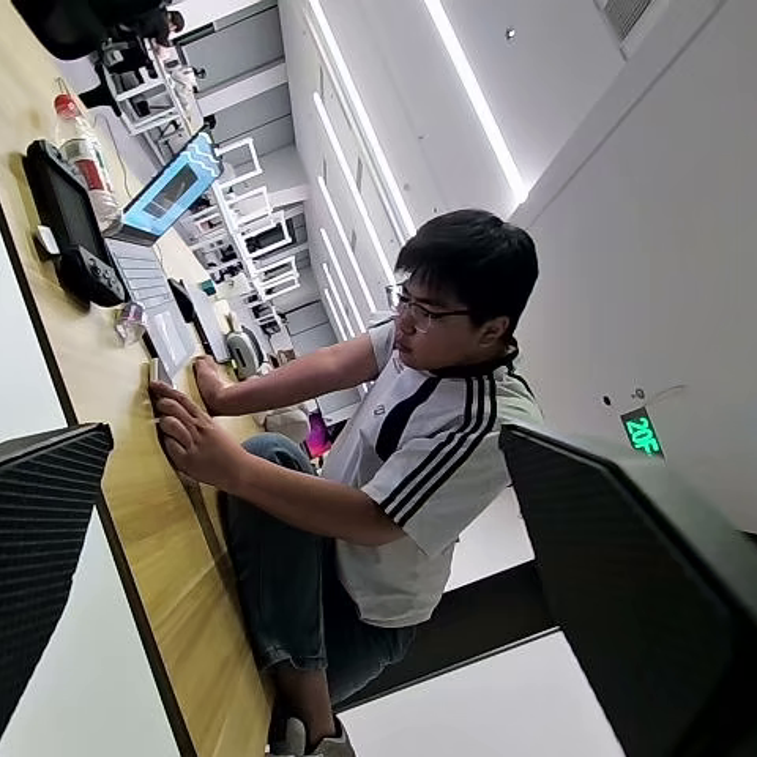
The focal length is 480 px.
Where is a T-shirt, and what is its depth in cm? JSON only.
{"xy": [418, 442], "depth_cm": 75.8}
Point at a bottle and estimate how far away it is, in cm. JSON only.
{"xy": [79, 145], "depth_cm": 67.3}
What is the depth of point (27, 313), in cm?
43.9
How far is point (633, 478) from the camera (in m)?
0.064
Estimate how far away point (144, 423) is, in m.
0.592
